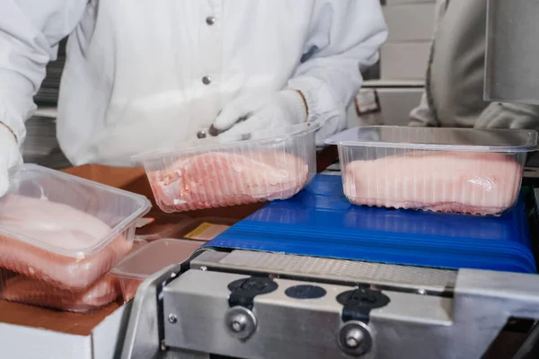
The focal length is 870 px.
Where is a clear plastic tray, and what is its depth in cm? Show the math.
Location: (232, 170)
Edges: (151, 184), (314, 155)
Apparent size = √((314 − 151)² + (184 − 155)²) = 166 px
Physical size ≈ 19.9 cm
Distance from the camera = focal length × physical size ÷ apparent size = 870 × 19.9 ÷ 166 = 104.3 cm
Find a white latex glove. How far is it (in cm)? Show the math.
Location: (260, 114)
Edges: (213, 126), (304, 103)
Apparent size = √((304 − 213)² + (126 − 103)²) = 94 px
Physical size ≈ 13.3 cm
Distance from the camera = focal length × physical size ÷ apparent size = 870 × 13.3 ÷ 94 = 123.1 cm
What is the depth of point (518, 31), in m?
0.880
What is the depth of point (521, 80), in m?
0.888
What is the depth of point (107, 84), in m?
1.430
